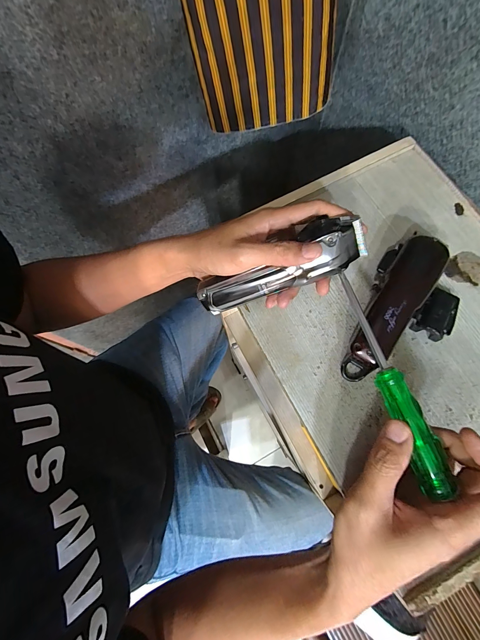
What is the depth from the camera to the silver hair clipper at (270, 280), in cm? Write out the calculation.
Opposite edges: (196, 293), (364, 235)
Real span across the view ≈ 17.5 cm
Span in pixels = sqrt((364 - 196)^2 + (293 - 235)^2) = 178 px
Focal length ≈ 300 px
Depth = focal length * real span / span in pixels = 300 * 17.5 / 178 = 29.5 cm
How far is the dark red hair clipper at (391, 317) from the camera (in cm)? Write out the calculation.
Opposite edges: (415, 235), (359, 381)
Real span across the view ≈ 15.8 cm
Span in pixels = sqrt((415 - 359)^2 + (381 - 235)^2) = 156 px
Depth = focal length * real span / span in pixels = 300 * 15.8 / 156 = 30.4 cm
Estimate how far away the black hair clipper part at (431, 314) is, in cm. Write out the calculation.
Opposite edges: (452, 293), (429, 339)
Real span across the view ≈ 5.3 cm
Span in pixels = sqrt((452 - 429)^2 + (339 - 293)^2) = 51 px
Depth = focal length * real span / span in pixels = 300 * 5.3 / 51 = 31.2 cm
